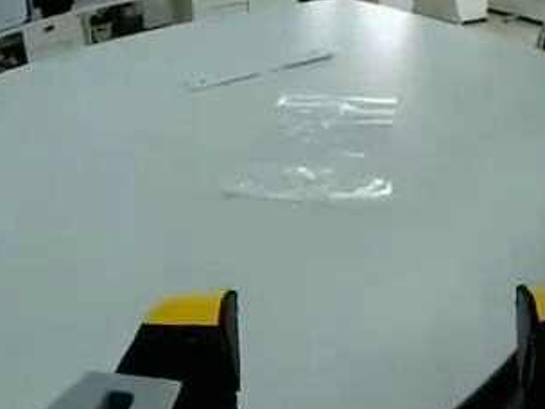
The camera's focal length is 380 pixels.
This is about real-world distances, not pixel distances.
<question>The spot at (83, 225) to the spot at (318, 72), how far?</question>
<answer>462 mm</answer>
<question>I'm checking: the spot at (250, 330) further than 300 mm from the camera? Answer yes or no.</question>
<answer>no</answer>
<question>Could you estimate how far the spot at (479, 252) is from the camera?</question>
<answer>Maybe 275 mm.</answer>
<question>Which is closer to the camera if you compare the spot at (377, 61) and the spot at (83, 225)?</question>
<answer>That's the spot at (83, 225).</answer>
